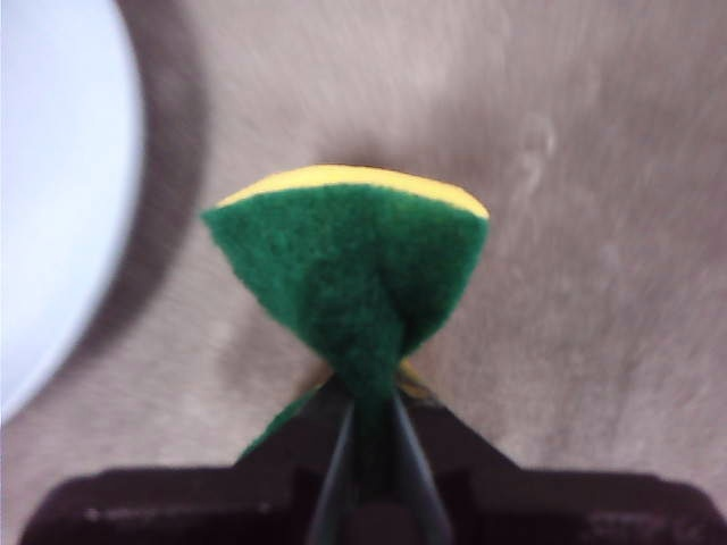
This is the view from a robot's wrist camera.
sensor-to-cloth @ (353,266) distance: 11.9 cm.
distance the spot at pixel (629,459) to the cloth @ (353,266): 10.5 cm.
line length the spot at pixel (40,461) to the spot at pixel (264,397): 7.2 cm.
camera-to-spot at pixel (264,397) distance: 15.7 cm.
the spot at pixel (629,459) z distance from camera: 15.4 cm.
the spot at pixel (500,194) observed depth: 15.9 cm.
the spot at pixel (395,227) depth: 12.5 cm.
